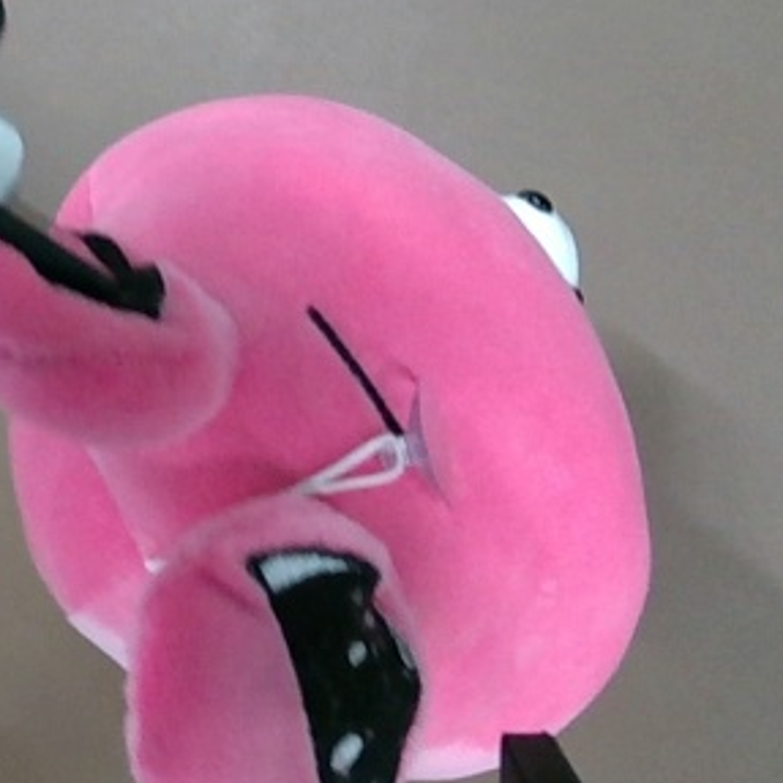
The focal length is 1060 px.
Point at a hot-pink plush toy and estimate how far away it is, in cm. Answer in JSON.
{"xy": [366, 476], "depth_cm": 19.1}
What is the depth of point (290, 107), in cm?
23.7
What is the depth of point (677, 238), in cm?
53.1
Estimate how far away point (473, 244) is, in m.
0.213
